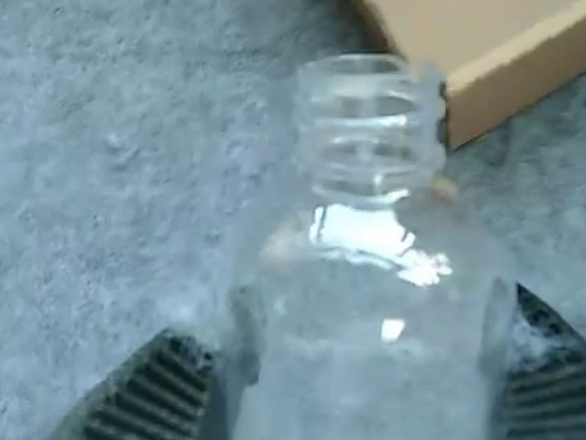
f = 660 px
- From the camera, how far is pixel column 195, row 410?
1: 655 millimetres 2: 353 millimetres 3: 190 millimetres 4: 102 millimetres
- 4
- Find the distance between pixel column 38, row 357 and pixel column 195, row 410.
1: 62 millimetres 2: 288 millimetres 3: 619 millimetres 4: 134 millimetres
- 4
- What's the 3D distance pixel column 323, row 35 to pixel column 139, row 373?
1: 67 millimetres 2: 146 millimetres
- 2
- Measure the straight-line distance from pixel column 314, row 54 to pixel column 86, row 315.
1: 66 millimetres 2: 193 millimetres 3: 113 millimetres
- 3
